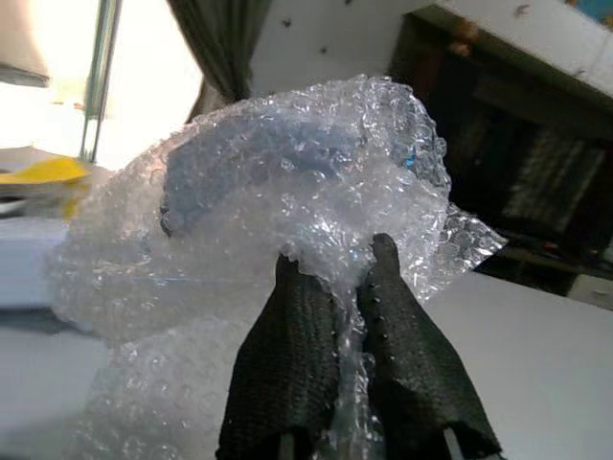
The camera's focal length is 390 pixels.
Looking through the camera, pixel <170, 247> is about 13.2 centimeters away.
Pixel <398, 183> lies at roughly 11.8 centimeters from the camera.
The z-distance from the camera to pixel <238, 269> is 11.2 centimeters.
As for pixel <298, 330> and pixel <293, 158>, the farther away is pixel <293, 158>.
